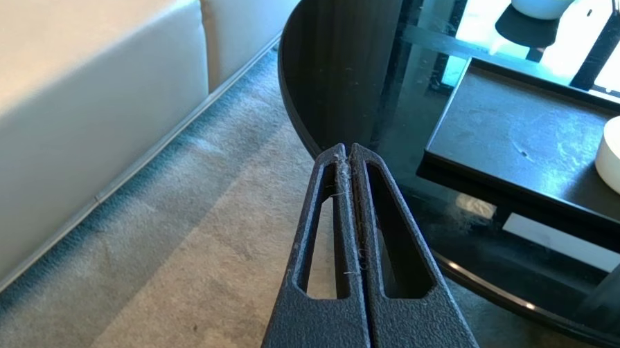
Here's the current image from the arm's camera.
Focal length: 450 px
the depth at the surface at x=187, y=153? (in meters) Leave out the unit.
1.151
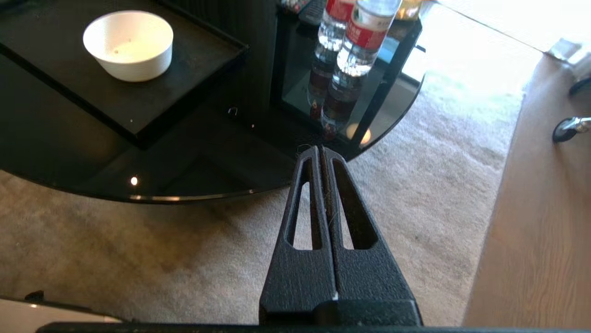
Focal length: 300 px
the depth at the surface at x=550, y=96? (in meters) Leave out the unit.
1.293
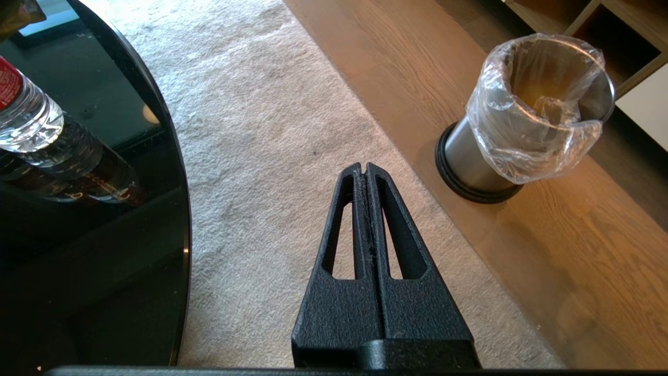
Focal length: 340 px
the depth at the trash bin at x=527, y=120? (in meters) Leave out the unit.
0.529
